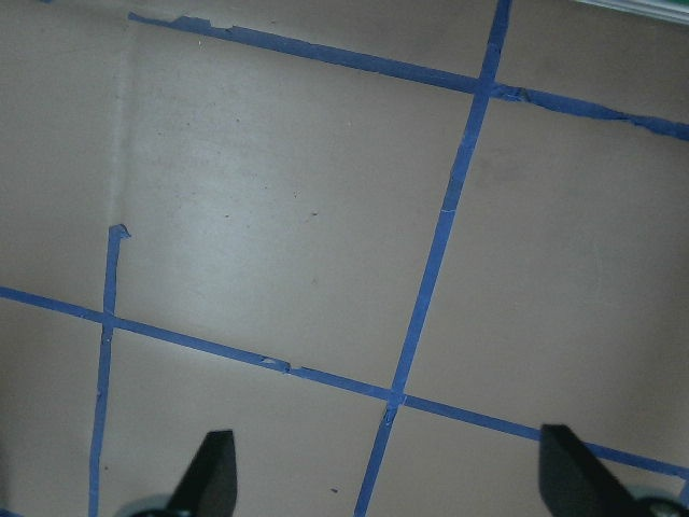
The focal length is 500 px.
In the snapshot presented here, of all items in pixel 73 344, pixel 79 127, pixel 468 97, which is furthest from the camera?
pixel 73 344

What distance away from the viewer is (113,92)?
1.189ft

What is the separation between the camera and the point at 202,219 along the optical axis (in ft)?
1.24

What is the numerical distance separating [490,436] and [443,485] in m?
0.06

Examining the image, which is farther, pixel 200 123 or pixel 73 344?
pixel 73 344

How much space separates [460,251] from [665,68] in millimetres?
172

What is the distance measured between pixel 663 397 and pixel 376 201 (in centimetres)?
25.8

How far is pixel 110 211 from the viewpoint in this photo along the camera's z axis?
38.8 cm

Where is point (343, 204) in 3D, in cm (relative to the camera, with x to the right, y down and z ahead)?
(-0.4, -3.9, 36.1)

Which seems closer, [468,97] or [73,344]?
[468,97]

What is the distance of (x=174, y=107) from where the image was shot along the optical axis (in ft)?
1.18

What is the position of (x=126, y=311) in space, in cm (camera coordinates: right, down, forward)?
(-18.3, 4.4, 41.0)

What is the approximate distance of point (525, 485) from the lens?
0.40 m

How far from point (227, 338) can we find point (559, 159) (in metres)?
0.28

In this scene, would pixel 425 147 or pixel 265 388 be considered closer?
pixel 425 147

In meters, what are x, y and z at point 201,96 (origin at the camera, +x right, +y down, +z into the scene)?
(-0.105, -0.115, 0.354)

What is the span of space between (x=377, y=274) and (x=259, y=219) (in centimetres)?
9.7

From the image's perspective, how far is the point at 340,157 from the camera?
1.157 feet

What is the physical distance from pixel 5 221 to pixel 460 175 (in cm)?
36.1

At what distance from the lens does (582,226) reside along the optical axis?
343 millimetres

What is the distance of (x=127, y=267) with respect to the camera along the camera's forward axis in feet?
1.31

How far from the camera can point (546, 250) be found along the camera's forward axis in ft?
1.15

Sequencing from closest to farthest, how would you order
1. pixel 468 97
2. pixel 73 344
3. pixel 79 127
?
pixel 468 97 < pixel 79 127 < pixel 73 344
